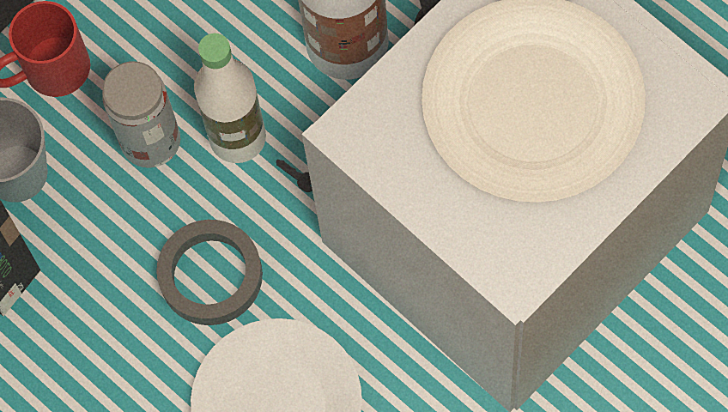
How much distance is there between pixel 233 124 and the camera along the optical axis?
2267mm

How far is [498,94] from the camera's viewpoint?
2.05 metres

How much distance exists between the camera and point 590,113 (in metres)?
2.04

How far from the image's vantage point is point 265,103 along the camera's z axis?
2.39 m

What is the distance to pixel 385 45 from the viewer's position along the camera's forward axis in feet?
7.81

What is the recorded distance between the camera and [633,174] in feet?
6.63

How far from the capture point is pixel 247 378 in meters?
2.28

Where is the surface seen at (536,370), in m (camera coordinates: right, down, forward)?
(0.166, 0.159, 2.191)

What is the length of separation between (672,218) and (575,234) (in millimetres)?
218

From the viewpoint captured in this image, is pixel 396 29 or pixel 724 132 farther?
pixel 396 29

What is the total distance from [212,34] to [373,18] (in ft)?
0.65

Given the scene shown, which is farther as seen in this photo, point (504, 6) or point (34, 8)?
point (34, 8)

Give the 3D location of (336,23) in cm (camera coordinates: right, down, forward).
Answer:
(-2.7, -18.2, 225.8)

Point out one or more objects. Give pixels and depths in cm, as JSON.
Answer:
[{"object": "bottle", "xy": [228, 102], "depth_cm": 222.5}, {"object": "plate", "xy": [533, 99], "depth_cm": 204.6}]

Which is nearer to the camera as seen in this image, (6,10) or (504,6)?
(504,6)

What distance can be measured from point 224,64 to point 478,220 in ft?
1.04

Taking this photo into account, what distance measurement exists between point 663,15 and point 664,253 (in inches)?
10.65

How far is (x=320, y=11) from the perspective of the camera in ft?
7.35
